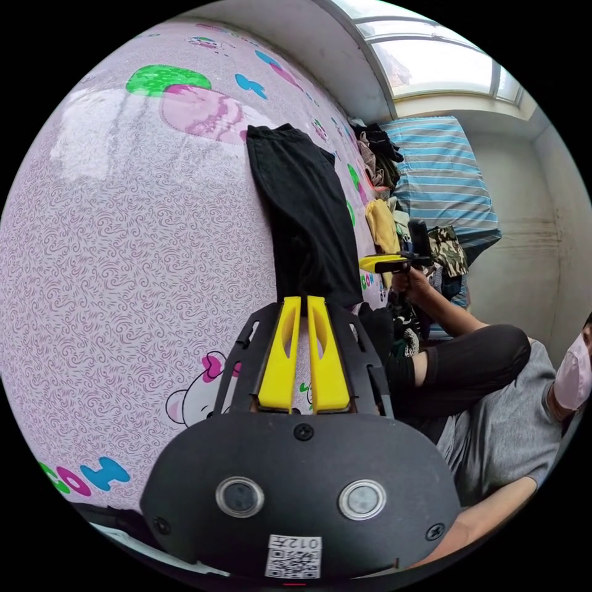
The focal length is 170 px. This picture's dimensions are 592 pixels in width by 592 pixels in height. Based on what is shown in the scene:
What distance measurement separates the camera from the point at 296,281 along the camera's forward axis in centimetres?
20.4

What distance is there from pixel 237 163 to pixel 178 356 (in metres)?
0.20

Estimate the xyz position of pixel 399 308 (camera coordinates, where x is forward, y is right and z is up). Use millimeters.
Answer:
(636, 415, -34)

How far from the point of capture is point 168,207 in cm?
10.0

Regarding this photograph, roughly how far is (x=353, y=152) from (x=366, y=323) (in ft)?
2.66

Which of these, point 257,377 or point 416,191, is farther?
point 416,191

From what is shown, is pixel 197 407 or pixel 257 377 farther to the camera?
pixel 197 407

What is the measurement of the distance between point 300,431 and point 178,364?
0.10m

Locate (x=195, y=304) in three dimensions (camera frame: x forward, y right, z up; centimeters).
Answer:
(11.9, -7.7, -0.3)

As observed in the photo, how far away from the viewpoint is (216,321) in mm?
132

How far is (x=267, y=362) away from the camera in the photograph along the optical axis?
78 mm

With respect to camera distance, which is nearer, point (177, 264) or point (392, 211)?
point (177, 264)

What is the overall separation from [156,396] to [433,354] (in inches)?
17.59

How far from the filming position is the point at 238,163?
0.493ft

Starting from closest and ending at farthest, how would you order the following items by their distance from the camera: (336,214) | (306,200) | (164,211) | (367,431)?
(367,431) < (164,211) < (306,200) < (336,214)

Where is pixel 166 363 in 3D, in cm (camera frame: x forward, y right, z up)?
(9.6, -9.1, -4.4)

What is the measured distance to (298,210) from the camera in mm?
210

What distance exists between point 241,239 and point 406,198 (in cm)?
138.1

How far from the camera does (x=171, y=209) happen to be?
0.335 feet

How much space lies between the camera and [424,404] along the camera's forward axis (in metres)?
0.29

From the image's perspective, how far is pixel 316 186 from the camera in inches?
9.80

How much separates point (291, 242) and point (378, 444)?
0.19m

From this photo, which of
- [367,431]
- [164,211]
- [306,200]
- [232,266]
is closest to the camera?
[367,431]
